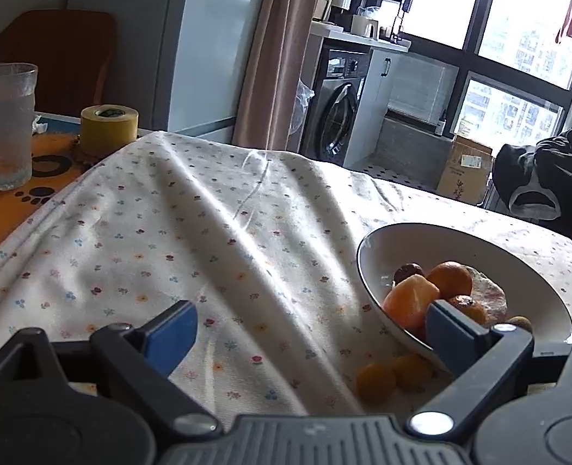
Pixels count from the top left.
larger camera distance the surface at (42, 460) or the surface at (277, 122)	the surface at (277, 122)
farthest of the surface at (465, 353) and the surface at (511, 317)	the surface at (511, 317)
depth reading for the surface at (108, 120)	457 mm
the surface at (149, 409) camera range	66 mm
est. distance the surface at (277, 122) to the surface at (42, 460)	1385 mm
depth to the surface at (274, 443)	57 mm
